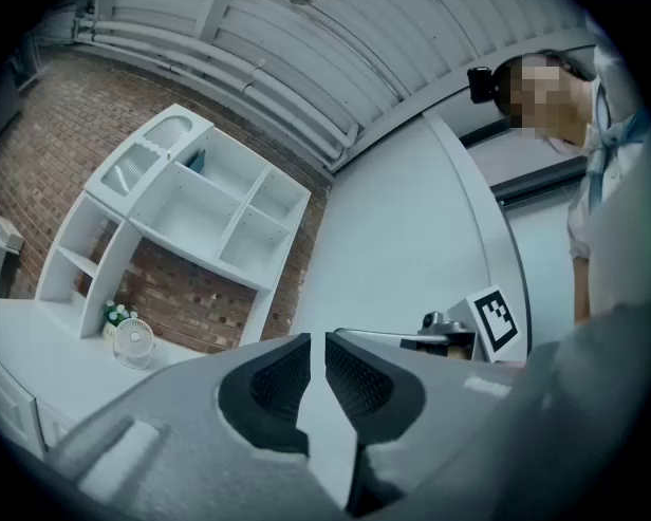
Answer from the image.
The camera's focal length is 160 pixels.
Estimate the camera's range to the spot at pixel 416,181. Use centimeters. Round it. Its depth is about 78 centimeters.
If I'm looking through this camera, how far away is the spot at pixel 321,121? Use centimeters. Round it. Maybe 100 centimeters.
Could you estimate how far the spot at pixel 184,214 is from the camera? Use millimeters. About 679 millimeters.
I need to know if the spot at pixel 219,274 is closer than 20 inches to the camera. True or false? False.
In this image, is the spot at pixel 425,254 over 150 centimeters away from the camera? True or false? False.
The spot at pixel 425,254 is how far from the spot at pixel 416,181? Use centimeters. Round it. ~47 centimeters
